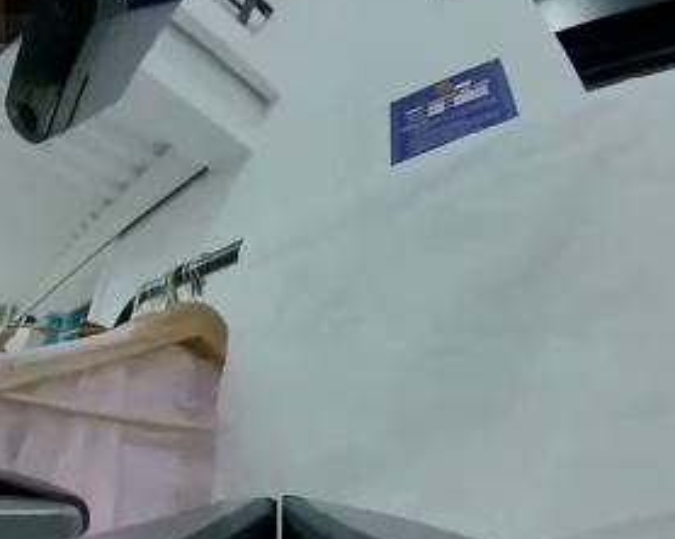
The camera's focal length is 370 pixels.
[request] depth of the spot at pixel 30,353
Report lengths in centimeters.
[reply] 24.9 centimeters.
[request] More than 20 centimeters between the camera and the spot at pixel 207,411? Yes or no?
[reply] Yes.
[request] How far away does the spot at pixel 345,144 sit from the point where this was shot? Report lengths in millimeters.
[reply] 1022 millimeters.
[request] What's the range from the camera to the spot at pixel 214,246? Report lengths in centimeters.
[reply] 126.1 centimeters.
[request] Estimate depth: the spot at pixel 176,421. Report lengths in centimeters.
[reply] 34.9 centimeters.
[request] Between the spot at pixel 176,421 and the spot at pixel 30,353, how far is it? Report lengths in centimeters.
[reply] 16.8 centimeters.
